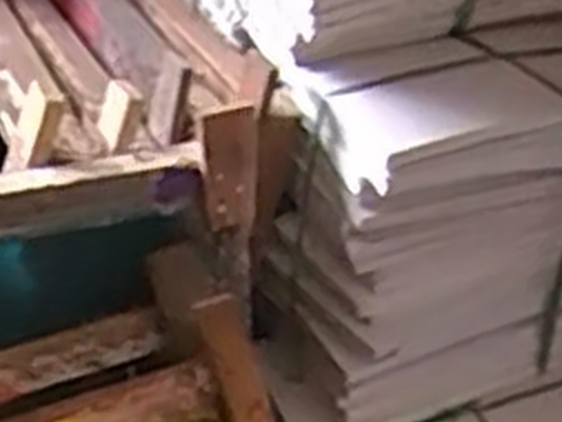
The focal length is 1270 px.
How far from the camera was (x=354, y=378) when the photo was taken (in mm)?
840

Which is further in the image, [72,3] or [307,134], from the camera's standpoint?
[72,3]

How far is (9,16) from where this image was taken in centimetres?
95.2

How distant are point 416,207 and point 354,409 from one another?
154 millimetres

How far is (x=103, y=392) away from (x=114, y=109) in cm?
18.6

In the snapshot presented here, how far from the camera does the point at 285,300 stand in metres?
0.877

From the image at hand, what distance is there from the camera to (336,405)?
2.861ft

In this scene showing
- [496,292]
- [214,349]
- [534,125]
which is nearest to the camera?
[214,349]

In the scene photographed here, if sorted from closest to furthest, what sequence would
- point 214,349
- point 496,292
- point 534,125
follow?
point 214,349
point 534,125
point 496,292

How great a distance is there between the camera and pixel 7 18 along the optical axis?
945 millimetres

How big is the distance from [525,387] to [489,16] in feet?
0.893

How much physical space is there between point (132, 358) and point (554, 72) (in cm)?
34.0

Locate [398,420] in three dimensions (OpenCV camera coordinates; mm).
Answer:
(82, 146, 885)

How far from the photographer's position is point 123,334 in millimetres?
759

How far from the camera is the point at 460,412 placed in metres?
0.891

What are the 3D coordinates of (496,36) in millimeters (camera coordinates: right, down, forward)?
(146, -118, 871)

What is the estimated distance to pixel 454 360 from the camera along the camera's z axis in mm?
913

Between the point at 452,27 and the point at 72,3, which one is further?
the point at 72,3

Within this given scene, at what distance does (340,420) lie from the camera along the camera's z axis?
87.5cm

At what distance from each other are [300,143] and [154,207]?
0.142 metres

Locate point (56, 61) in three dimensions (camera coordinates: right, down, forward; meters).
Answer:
(-0.160, -0.107, 0.901)

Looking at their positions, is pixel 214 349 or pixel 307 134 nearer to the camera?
pixel 214 349

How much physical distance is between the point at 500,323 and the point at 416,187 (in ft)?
0.551
